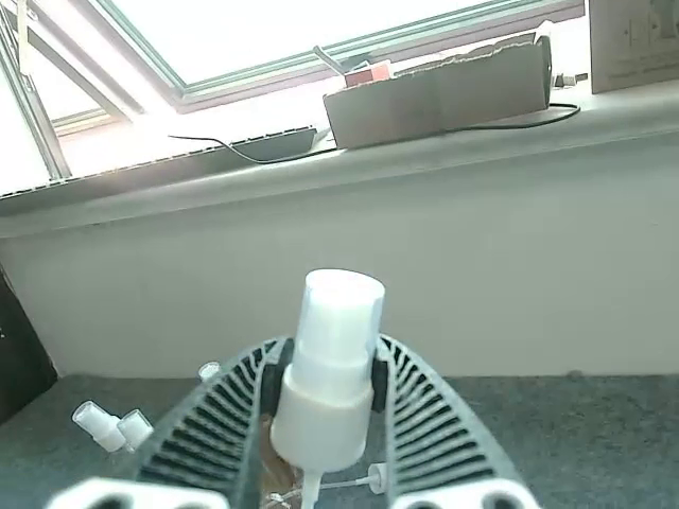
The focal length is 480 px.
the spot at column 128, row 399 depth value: 65.4 cm
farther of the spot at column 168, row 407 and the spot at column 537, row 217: the spot at column 168, row 407
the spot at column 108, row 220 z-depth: 55.6 cm
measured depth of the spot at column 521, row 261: 45.1 cm
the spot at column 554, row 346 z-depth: 47.8 cm
